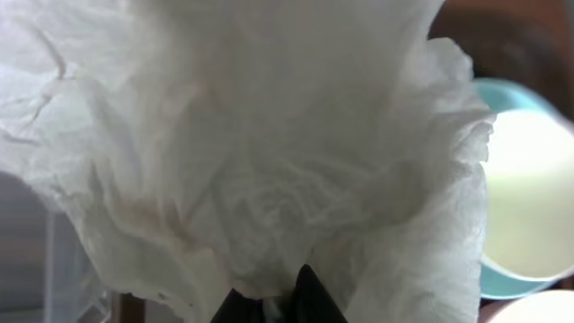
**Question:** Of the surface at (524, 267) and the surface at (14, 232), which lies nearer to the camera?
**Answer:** Should be the surface at (524, 267).

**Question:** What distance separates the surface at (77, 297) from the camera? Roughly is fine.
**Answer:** About 21 cm.

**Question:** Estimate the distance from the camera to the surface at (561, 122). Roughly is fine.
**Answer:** I'd estimate 19 cm.

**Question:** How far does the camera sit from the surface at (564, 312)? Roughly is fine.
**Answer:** Roughly 23 cm.

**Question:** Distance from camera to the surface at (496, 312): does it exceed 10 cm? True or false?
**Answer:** true

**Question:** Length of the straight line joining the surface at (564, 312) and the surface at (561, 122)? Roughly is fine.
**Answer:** My estimate is 11 cm.

